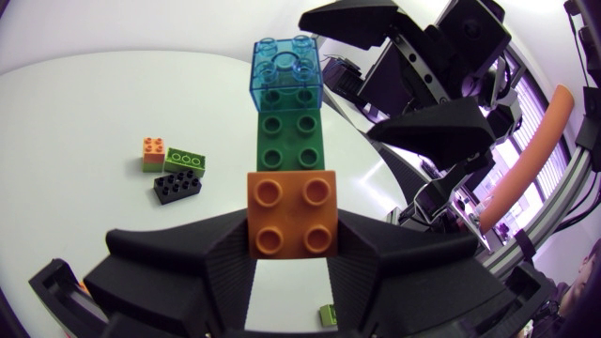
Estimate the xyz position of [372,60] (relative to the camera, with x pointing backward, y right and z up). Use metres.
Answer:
(-1.954, 0.848, 0.958)

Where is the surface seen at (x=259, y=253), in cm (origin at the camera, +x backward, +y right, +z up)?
(-7.9, -1.2, -4.1)

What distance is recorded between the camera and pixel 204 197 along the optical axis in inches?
11.38

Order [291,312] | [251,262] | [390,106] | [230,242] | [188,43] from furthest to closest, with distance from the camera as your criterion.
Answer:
[390,106] > [188,43] > [291,312] > [251,262] > [230,242]

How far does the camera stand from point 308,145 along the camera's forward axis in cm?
9.5

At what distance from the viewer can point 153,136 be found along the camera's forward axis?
1.025 feet

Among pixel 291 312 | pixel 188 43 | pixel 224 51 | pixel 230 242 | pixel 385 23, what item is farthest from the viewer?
pixel 224 51

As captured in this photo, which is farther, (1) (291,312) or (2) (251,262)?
(1) (291,312)

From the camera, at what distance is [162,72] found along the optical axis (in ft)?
1.557

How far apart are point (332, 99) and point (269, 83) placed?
1.271 metres

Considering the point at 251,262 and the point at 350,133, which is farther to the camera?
the point at 350,133

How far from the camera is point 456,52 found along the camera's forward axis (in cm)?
10.2

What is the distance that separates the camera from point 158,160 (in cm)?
25.6

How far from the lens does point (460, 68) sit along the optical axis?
103 millimetres

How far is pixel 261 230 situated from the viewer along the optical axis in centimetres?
7.7

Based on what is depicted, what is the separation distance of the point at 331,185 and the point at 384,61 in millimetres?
1326

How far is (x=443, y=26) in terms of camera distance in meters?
0.106

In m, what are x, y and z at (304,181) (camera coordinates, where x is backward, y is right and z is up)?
(-0.083, 0.006, -0.011)

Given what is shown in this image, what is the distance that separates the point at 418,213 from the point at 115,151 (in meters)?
0.618

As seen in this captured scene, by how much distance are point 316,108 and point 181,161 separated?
262 millimetres

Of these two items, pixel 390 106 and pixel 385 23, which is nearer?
pixel 385 23

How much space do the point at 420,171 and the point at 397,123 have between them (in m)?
1.404

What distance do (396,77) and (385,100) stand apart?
18.4cm
